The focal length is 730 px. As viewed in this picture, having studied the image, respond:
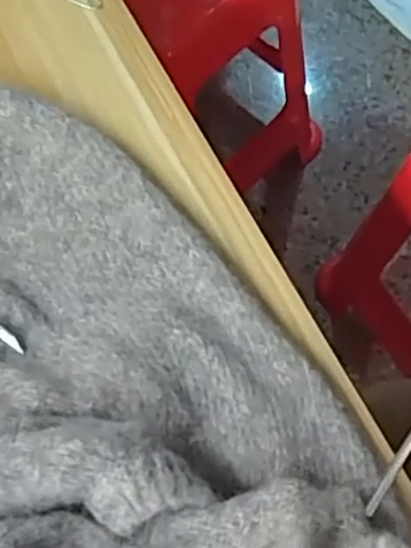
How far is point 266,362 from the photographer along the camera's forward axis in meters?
0.516

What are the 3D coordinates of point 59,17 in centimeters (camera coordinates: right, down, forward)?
(-13.2, -23.1, 65.9)

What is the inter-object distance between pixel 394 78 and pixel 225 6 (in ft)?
1.968

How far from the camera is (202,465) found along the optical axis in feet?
1.573

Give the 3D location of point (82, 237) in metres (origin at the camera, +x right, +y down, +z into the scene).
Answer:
(-0.094, -0.029, 0.570)

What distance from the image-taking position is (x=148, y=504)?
17.03 inches

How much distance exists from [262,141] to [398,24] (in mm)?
460

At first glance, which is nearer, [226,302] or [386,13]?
[226,302]

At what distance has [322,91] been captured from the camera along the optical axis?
1420mm

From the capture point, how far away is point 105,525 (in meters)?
0.455

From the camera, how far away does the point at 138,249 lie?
560 mm

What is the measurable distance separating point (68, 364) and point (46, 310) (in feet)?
0.179

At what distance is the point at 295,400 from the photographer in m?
0.505

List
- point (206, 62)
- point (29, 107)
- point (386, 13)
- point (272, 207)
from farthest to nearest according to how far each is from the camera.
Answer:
point (386, 13), point (272, 207), point (206, 62), point (29, 107)

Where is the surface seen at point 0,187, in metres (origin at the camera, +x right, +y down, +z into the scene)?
(-0.160, -0.068, 0.587)

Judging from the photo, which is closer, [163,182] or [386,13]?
[163,182]

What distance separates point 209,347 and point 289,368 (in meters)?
0.058

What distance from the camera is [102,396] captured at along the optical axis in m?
0.488

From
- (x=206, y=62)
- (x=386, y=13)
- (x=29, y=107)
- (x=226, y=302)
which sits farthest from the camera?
(x=386, y=13)

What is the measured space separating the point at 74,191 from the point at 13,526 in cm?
25.1

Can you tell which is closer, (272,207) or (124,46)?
(124,46)

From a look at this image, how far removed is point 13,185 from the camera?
1.934ft

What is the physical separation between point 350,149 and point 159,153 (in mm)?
843
